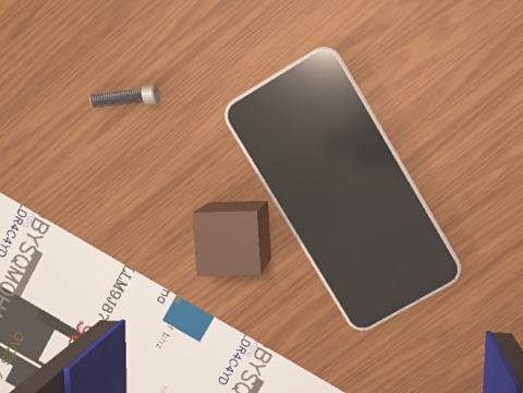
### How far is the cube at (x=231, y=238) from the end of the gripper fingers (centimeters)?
About 24.3 cm

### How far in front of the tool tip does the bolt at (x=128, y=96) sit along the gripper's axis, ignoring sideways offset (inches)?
About 10.2 in

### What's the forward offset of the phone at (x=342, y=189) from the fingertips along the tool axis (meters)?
About 0.260 m

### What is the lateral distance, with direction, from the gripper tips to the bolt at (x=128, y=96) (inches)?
Left 4.9 in

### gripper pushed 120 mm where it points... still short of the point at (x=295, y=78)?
Yes

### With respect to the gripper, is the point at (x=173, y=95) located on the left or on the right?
Left

